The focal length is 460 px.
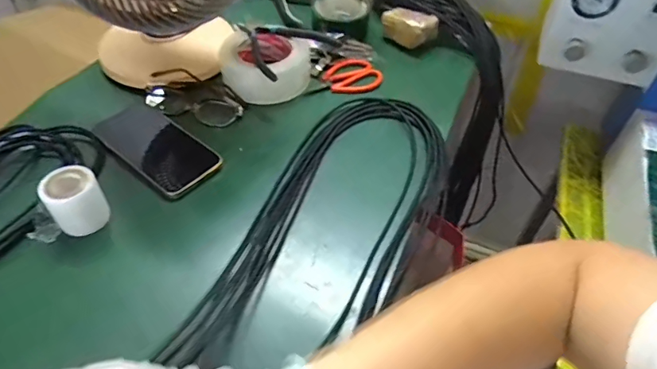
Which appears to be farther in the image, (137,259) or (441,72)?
(441,72)

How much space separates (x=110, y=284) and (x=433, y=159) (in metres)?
0.381

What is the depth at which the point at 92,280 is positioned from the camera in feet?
1.564

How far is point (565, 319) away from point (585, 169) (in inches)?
24.06

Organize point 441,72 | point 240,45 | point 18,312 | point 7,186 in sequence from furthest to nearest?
1. point 441,72
2. point 240,45
3. point 7,186
4. point 18,312

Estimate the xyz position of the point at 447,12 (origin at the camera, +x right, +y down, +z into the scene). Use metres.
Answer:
(0.189, -0.273, 0.728)

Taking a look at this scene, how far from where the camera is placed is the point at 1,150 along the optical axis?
20.86 inches

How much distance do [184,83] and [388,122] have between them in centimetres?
27.4

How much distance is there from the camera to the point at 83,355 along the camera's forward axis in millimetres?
459

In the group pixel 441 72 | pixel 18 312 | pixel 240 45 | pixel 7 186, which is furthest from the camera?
pixel 441 72

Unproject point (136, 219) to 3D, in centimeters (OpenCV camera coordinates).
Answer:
(-20.7, 3.8, 49.5)

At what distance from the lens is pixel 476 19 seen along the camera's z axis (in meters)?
0.721

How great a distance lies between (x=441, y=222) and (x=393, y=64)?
0.275 m

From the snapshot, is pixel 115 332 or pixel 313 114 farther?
pixel 313 114

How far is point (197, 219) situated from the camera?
0.516 m

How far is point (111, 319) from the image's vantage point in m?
0.478

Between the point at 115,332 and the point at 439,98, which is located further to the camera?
the point at 439,98

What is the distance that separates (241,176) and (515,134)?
80.8 centimetres

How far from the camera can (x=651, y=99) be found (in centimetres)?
69.6

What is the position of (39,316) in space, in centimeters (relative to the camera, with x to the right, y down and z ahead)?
(-28.3, 12.9, 44.9)

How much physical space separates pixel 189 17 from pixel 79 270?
0.320 m

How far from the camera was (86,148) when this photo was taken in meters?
0.540

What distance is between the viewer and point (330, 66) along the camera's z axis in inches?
26.42
